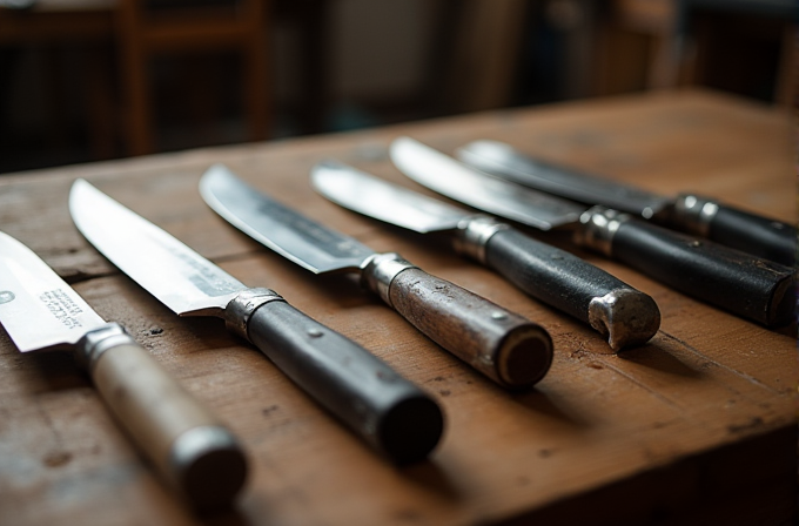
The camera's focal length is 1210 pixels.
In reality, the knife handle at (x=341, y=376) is 2.7 centimetres wide.
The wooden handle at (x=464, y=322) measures 2.6 centimetres across.
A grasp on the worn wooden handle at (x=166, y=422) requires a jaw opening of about 2.7 centimetres.
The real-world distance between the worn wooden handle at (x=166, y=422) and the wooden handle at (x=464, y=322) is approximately 13.5 centimetres.
